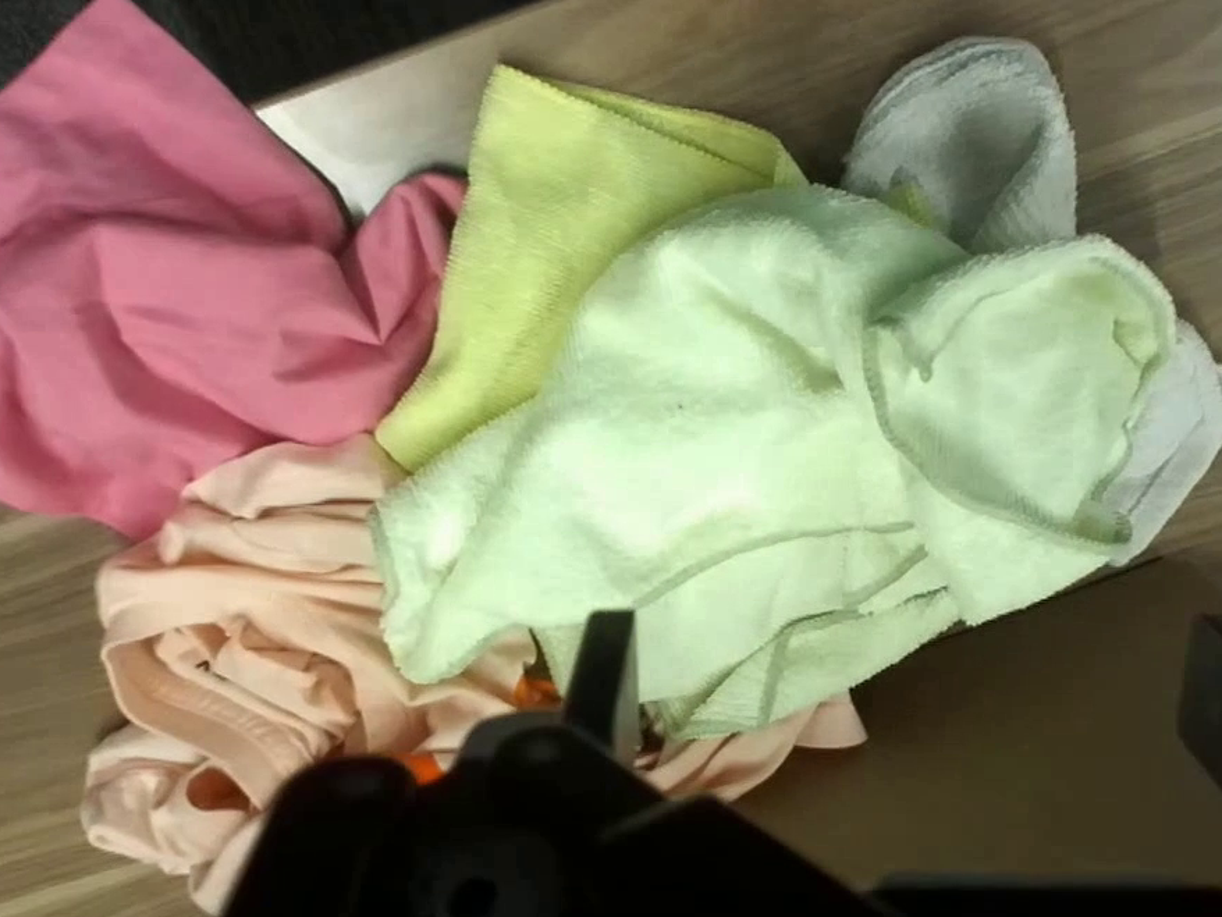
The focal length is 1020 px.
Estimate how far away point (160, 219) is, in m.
0.329
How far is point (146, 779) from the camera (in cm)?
43.0
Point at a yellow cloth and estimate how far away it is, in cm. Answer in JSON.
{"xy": [596, 162], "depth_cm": 34.6}
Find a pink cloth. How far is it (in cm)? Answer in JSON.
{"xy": [199, 331], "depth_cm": 33.0}
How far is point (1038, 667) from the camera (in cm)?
43.7
